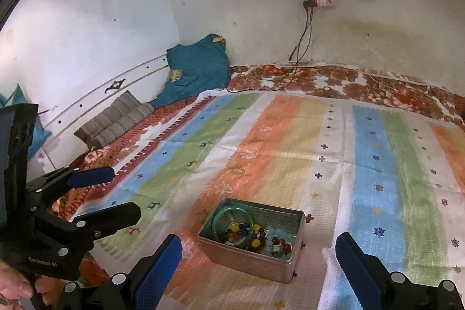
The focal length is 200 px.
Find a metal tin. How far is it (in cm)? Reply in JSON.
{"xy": [253, 257], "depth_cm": 25.3}
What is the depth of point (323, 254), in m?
0.300
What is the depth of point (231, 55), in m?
1.095
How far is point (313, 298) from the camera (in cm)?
24.8
